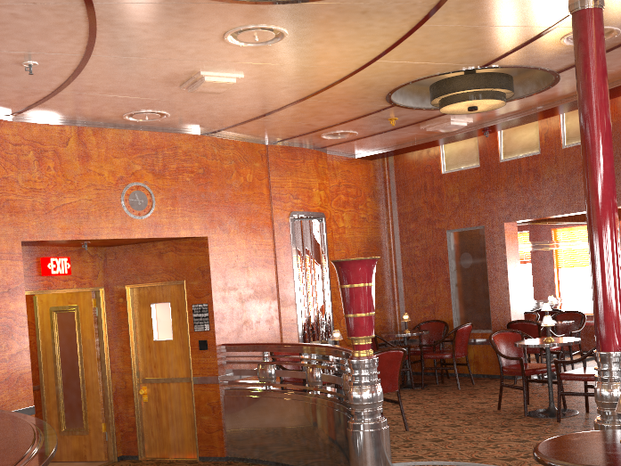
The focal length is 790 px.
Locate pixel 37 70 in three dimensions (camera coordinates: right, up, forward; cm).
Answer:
(-204, 121, 609)

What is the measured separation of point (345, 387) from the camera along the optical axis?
22.4 feet

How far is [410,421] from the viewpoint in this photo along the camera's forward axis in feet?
25.7

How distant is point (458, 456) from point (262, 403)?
2.65 m

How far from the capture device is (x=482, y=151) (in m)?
10.5

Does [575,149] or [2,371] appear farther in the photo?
[575,149]

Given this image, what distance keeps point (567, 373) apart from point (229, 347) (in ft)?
11.6

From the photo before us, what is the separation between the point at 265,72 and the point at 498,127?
3985 millimetres

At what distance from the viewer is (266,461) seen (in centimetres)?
814

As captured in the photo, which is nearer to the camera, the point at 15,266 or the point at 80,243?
the point at 15,266

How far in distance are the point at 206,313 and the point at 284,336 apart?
4.04ft

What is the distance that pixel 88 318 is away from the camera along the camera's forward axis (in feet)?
29.8

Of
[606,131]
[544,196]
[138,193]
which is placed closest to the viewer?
[606,131]

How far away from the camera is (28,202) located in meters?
7.47

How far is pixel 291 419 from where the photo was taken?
782cm

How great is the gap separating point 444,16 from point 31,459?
12.5 feet

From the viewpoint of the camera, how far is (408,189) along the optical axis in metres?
11.5

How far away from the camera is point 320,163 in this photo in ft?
33.8

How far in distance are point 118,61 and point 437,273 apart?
6.31 metres

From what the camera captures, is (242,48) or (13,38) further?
(242,48)

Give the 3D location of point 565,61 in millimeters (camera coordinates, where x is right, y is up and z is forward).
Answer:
(2212, 1481, 6891)

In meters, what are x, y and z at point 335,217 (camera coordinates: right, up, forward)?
(0.34, 0.20, 10.60)

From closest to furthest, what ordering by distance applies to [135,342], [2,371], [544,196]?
[2,371]
[135,342]
[544,196]
